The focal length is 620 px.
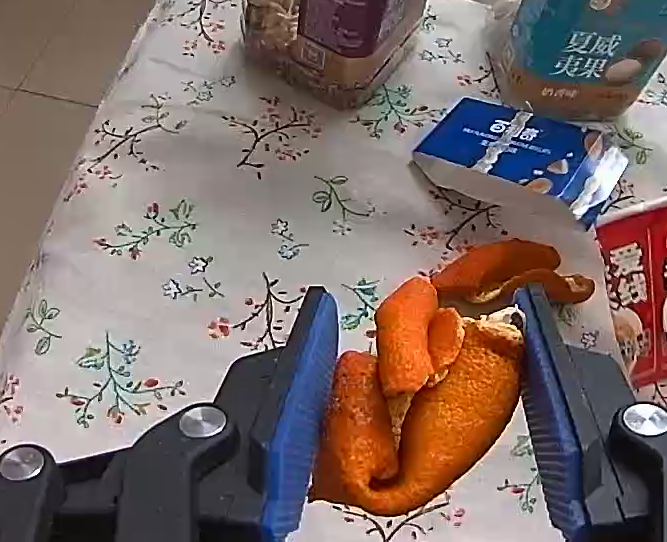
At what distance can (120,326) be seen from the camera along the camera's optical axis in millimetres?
280

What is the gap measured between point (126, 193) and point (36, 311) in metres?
0.080

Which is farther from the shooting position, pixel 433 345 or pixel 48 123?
pixel 48 123

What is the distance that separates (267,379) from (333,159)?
25.1 cm

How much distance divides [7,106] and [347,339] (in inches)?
22.88

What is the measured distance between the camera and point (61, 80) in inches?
26.77

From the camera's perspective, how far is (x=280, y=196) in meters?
0.324

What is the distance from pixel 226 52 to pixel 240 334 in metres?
0.183

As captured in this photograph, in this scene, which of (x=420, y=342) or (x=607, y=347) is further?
(x=607, y=347)

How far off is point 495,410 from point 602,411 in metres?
0.027

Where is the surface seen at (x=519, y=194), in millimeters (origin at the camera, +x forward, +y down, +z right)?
(311, -39, 97)

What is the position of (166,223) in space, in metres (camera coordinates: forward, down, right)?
(0.310, -0.022, -0.086)

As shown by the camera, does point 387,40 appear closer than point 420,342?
No

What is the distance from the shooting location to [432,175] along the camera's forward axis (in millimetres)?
332

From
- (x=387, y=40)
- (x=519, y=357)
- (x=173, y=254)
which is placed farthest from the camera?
(x=387, y=40)

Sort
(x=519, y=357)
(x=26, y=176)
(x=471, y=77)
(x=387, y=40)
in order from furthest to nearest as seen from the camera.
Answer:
(x=26, y=176) > (x=471, y=77) > (x=387, y=40) > (x=519, y=357)

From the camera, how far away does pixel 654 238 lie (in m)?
0.253

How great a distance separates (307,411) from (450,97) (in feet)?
1.001

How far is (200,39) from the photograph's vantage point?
1.208ft

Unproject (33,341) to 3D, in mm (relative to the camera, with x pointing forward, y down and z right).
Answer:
(272, 39, -144)

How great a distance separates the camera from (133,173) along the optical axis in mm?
324

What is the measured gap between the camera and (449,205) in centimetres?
32.9

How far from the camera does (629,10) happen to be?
0.276 meters
